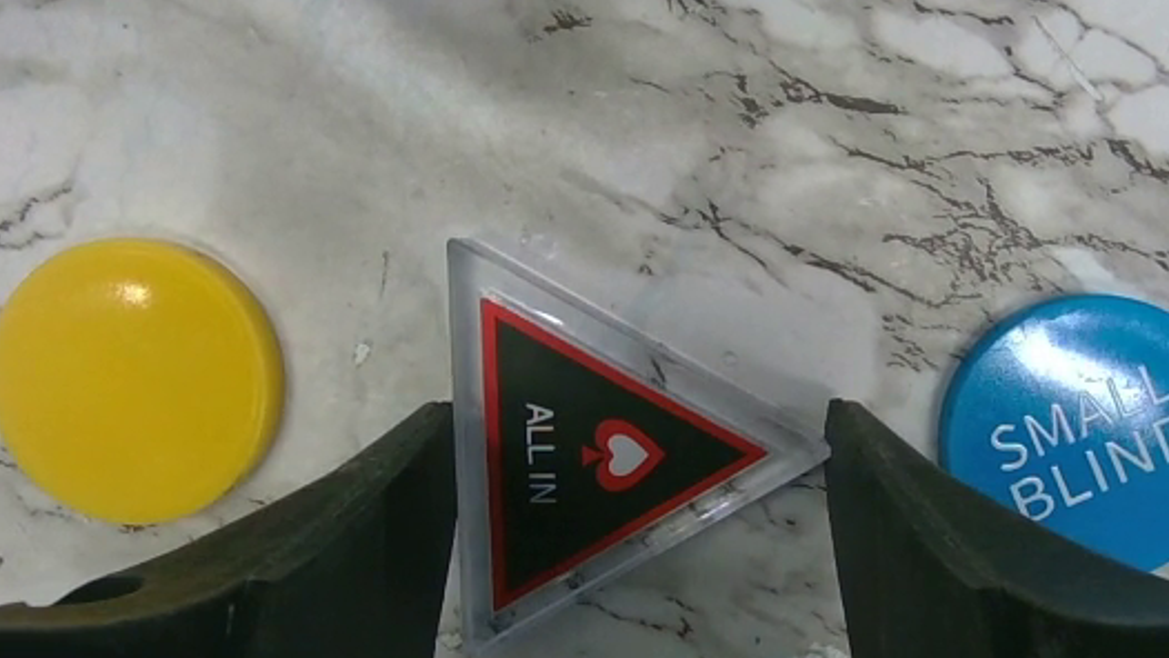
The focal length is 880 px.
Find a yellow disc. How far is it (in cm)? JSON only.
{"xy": [134, 354], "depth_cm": 14.9}
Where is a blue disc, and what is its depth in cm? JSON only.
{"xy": [1092, 416], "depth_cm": 14.6}
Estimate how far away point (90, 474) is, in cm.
15.1
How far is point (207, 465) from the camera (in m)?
0.151
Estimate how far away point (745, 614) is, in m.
0.156
